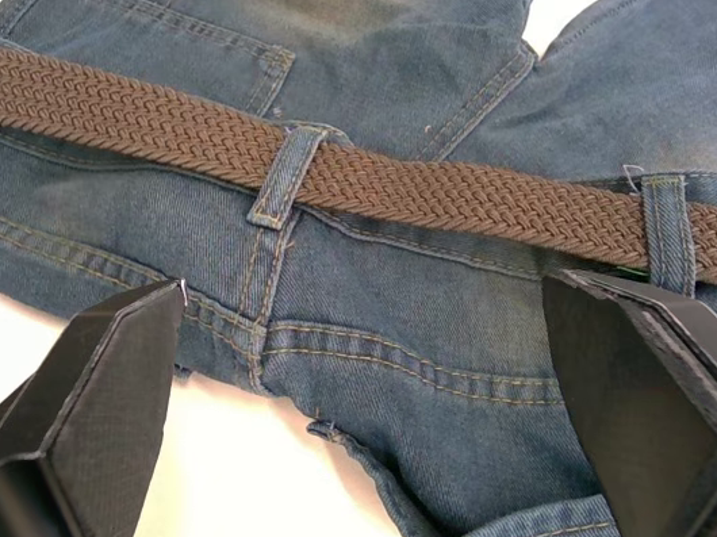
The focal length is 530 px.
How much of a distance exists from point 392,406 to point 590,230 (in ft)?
0.247

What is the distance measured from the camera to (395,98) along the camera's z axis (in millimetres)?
202

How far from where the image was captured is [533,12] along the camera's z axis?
9.23 inches

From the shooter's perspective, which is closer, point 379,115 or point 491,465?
point 491,465

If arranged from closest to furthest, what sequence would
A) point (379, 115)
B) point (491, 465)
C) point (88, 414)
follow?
point (88, 414) → point (491, 465) → point (379, 115)

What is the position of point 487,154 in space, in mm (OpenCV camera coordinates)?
(44, -39, 185)

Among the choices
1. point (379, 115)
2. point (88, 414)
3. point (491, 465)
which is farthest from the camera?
point (379, 115)

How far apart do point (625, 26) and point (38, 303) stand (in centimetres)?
25.3

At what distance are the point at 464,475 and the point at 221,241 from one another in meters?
0.096

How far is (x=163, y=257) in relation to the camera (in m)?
0.158

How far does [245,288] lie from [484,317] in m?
0.071

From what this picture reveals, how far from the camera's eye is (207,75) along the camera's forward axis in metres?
0.211

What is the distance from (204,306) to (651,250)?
5.01 inches

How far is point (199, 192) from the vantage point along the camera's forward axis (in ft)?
0.542

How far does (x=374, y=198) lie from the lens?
163 millimetres

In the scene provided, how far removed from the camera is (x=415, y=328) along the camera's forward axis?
0.158 m

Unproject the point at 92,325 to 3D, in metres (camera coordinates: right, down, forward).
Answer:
(-0.037, 0.008, 0.073)

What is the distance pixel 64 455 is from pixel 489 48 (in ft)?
0.666

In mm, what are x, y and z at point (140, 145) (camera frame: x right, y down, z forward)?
(-69, -39, 164)

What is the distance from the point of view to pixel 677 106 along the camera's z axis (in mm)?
202

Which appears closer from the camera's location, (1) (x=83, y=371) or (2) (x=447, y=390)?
(1) (x=83, y=371)

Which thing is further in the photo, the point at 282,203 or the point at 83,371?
the point at 282,203

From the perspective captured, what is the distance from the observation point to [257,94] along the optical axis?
0.677ft
